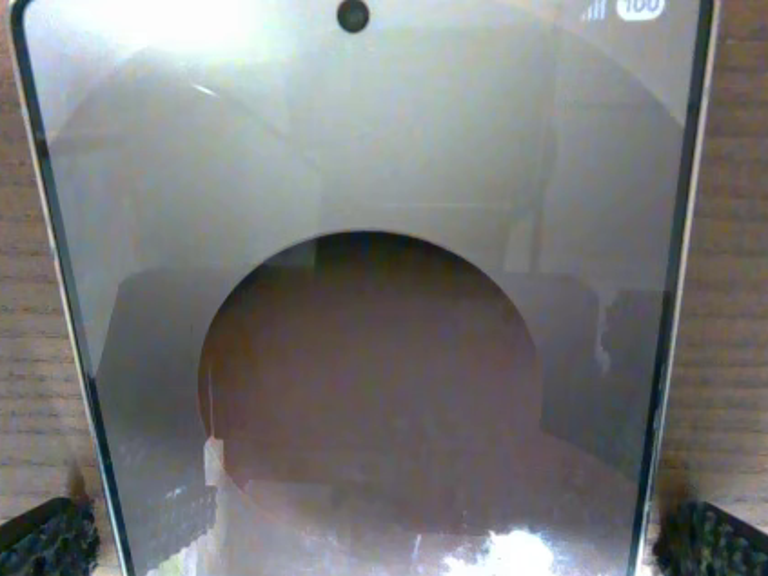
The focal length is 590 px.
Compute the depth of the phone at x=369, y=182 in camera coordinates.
70 mm
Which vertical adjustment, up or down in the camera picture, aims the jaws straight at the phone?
Up
